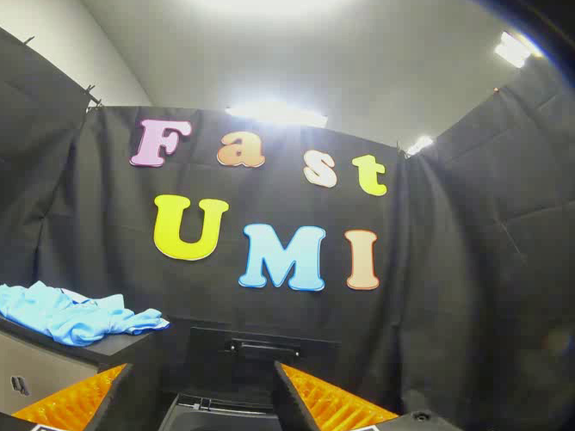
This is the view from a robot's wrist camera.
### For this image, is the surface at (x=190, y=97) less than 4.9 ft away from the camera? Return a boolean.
false

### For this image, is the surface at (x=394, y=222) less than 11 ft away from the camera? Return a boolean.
true

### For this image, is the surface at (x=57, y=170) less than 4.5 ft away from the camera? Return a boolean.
true

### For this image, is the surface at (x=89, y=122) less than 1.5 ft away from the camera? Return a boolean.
false

